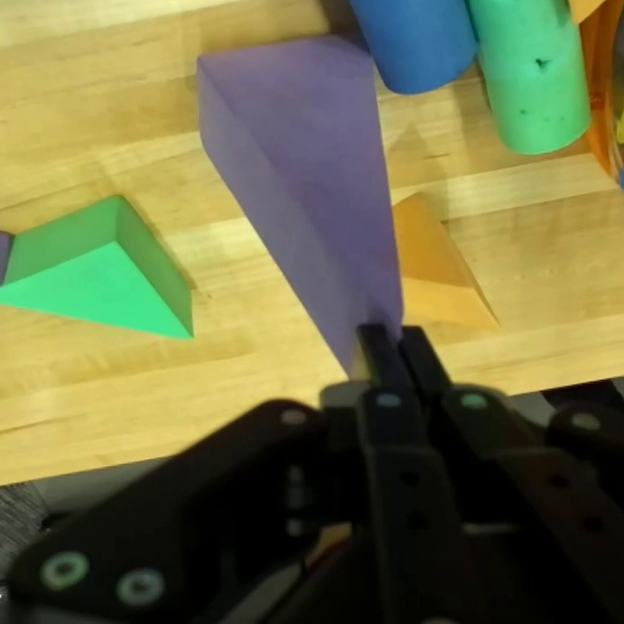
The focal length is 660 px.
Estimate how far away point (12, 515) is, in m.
2.333
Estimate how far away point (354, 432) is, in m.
0.123
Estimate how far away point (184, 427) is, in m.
0.450
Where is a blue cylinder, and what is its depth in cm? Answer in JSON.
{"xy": [413, 32], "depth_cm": 23.6}
